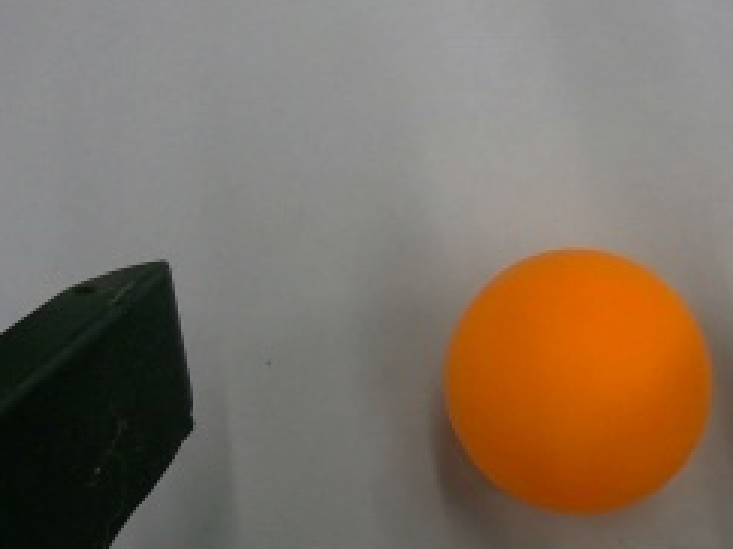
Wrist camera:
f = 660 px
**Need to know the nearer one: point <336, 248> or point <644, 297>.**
When point <336, 248> and point <644, 297> are compared by distance to the camera, the closer is point <644, 297>.

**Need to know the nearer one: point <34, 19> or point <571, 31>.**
When point <34, 19> and point <571, 31> are compared by distance to the camera, the closer is point <571, 31>.

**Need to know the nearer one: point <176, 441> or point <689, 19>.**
When point <176, 441> and point <689, 19> are compared by distance to the camera, the closer is point <176, 441>.

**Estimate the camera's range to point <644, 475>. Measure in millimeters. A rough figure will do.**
The z-distance from the camera to point <644, 475> is 88 mm.

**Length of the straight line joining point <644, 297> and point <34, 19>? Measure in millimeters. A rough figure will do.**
The distance separating point <644, 297> and point <34, 19> is roughly 159 mm.

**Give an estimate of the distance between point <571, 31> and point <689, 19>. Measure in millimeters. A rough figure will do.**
The 3D distance between point <571, 31> and point <689, 19> comes to 25 mm.

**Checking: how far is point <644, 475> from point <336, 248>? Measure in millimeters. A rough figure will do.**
Straight-line distance, point <644, 475> to point <336, 248>: 74 mm.

